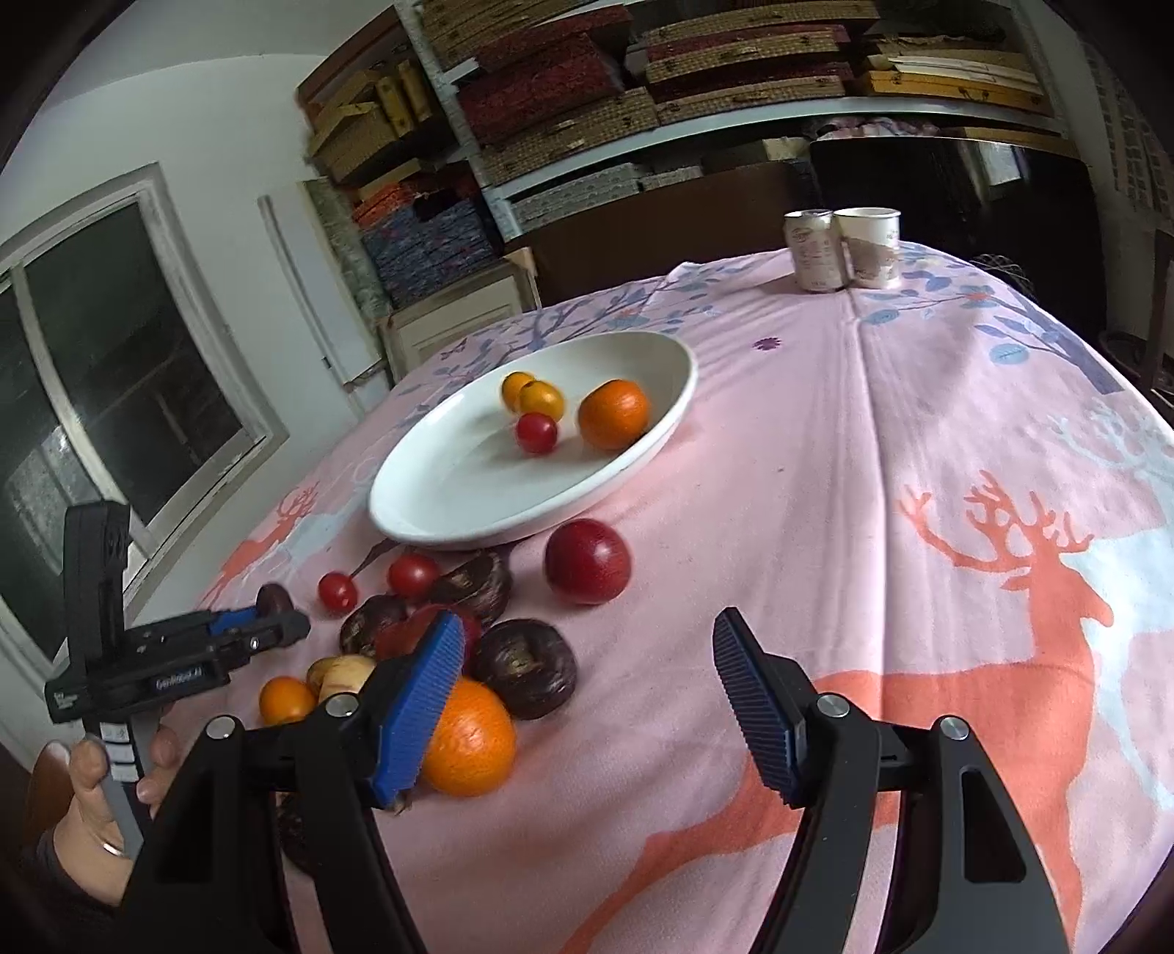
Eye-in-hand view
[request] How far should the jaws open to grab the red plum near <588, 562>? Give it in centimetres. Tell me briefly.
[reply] Somewhere near 4 centimetres.
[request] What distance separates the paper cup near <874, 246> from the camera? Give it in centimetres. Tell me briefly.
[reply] Roughly 34 centimetres from the viewpoint.
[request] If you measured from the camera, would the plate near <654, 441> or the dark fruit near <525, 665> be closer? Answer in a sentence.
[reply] The closer one is the dark fruit.
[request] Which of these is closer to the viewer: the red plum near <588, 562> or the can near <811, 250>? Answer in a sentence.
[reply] It's the red plum.
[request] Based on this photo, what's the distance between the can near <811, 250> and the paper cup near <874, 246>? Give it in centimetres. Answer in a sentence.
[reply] That's roughly 7 centimetres.
